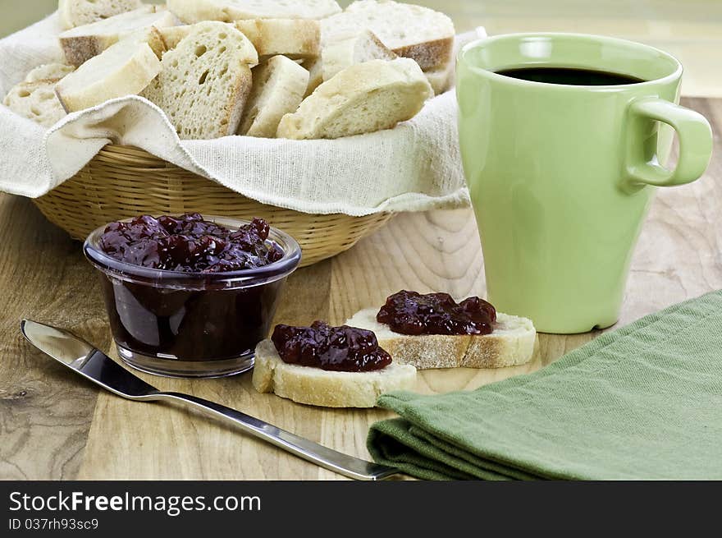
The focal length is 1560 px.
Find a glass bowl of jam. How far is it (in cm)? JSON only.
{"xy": [191, 289], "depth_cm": 57.7}
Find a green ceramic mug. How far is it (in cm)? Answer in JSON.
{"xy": [569, 169], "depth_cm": 60.5}
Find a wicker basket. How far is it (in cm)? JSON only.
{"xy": [182, 194], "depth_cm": 65.6}
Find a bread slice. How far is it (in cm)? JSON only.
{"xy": [454, 346], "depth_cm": 60.9}
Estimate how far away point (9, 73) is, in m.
0.770
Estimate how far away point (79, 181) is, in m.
0.665
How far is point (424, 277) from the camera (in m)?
0.699
